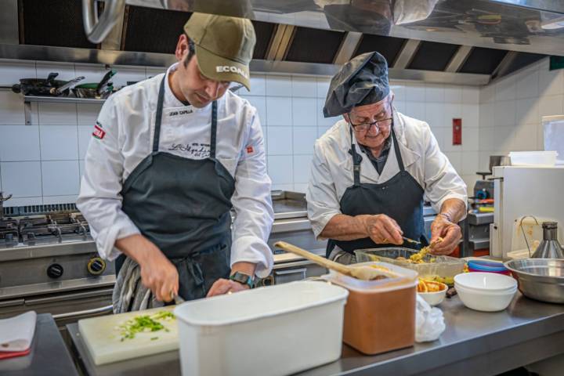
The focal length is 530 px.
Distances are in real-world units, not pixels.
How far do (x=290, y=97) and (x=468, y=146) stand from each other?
1.94 m

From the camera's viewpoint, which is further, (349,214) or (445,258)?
(349,214)

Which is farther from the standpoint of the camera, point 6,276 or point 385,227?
point 6,276

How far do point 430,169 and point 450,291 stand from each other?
0.73 meters

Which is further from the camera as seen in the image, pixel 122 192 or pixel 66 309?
pixel 66 309

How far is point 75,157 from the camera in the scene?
10.6 feet

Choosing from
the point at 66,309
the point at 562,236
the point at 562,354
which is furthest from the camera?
the point at 66,309

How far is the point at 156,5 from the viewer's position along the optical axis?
1285 millimetres

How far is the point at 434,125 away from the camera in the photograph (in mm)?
4711

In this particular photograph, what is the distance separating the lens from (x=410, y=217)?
2273mm

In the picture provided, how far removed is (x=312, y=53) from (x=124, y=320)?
2808mm

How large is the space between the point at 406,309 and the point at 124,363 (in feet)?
2.20

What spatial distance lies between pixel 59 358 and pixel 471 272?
1.22 metres

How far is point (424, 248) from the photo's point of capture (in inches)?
76.9

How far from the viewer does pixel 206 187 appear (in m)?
1.81

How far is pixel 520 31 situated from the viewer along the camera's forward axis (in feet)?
6.19

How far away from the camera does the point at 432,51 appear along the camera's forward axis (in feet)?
14.2

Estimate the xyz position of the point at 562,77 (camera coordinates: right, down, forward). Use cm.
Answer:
(220, -87, 417)

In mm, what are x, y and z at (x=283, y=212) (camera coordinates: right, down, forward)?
(12, 152, 3279)

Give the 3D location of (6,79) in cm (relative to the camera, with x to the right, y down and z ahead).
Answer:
(-158, -62, 305)

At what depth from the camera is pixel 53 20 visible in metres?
2.96

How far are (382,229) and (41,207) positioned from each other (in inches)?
86.0

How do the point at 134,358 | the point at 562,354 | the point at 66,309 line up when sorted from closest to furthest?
the point at 134,358 → the point at 562,354 → the point at 66,309
